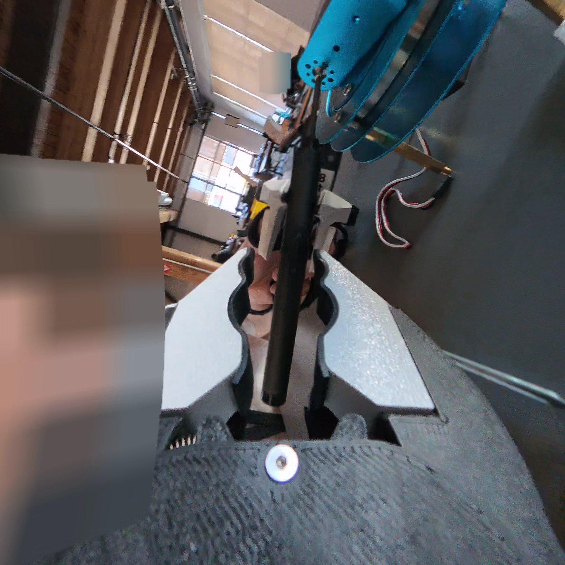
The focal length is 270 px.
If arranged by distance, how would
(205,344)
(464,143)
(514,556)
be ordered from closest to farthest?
(514,556)
(205,344)
(464,143)

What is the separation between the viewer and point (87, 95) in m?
3.28

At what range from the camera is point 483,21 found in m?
0.10

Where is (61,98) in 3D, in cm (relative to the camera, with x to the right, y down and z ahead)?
(-258.5, -215.6, 316.7)

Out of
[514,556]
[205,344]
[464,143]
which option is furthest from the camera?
[464,143]

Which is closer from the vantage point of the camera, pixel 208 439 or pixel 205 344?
pixel 208 439

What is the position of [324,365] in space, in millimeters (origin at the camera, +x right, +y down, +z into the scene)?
(11, 22, 74)

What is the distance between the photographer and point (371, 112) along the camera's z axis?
0.13 meters

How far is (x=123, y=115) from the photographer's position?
4090 mm

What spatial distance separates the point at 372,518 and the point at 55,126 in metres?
4.58

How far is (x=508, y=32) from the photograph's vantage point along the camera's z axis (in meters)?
0.15

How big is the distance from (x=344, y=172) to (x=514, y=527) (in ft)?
1.07

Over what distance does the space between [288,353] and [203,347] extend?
0.09 m

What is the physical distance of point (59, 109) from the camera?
10.416 ft

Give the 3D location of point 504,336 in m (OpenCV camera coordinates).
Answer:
(0.090, 0.022, 0.109)

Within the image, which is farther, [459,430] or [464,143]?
[464,143]

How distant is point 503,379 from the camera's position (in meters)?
0.10

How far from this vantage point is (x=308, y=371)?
265mm

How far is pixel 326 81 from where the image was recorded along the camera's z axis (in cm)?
14.3

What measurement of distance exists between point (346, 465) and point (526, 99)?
0.18 m

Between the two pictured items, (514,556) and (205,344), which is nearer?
(514,556)

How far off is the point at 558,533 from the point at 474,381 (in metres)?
0.05

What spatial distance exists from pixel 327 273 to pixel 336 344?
3.9 centimetres
